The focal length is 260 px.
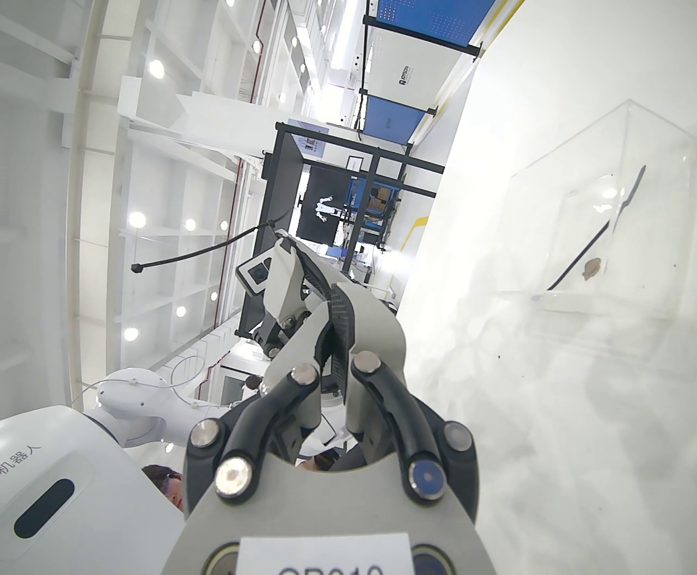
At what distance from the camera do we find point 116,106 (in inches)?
88.33

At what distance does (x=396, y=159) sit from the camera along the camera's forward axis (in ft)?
2.97

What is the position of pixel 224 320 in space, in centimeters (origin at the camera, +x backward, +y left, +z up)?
(-495.5, 212.7, -58.2)

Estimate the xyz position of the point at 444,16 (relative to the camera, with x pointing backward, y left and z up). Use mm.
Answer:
(-2313, -1056, 2712)

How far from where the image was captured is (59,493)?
0.864ft

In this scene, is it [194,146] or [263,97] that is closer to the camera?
[194,146]

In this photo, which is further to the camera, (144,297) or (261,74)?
(261,74)

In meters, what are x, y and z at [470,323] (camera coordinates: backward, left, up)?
(-0.281, -0.142, -0.036)

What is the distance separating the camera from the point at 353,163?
13.767 feet

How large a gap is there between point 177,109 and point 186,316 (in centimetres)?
307.0

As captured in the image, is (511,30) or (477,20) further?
(477,20)

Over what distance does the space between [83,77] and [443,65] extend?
3767mm

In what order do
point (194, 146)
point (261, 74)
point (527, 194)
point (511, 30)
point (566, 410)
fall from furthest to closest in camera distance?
point (261, 74), point (194, 146), point (511, 30), point (527, 194), point (566, 410)

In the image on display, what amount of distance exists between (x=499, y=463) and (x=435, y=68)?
4.23m

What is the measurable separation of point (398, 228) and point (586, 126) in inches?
156.52

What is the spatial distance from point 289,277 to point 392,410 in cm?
8.8

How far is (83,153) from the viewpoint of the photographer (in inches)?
90.85

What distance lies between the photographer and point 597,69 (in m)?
0.17

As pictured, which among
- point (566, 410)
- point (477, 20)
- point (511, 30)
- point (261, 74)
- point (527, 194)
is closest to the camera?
point (566, 410)

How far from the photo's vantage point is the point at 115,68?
7.087 feet

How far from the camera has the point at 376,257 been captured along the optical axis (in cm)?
442.5

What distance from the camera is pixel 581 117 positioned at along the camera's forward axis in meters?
0.18

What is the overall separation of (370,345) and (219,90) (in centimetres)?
478.2
